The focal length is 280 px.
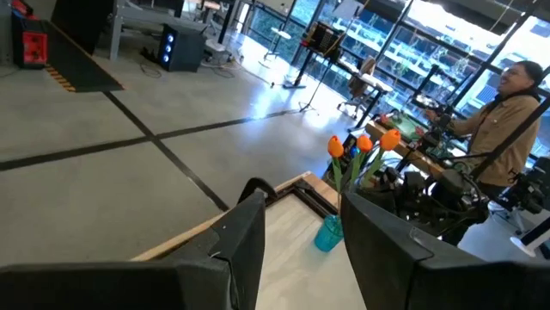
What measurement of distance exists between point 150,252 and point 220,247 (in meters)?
0.541

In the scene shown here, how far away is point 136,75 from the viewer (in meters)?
2.935

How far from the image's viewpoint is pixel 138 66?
311.1cm

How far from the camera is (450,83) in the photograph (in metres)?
4.012

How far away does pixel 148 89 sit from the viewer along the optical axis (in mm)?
2803

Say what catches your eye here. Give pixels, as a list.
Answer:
- person (507, 120)

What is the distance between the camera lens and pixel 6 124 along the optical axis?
1704 mm

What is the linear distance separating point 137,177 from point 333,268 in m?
1.536

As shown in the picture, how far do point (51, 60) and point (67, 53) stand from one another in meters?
0.254

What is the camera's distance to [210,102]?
10.400 feet

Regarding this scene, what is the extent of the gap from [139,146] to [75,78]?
1.009 meters

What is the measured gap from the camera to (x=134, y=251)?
1411 mm

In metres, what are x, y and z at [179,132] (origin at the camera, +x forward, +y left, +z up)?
(2.435, 0.866, 0.224)

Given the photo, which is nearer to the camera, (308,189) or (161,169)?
(308,189)

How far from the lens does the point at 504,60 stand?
158.11 inches

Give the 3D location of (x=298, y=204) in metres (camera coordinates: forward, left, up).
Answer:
(0.871, -0.064, -0.146)

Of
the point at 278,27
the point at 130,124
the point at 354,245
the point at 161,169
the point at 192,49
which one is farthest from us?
the point at 278,27

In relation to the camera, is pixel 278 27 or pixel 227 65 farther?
pixel 278 27
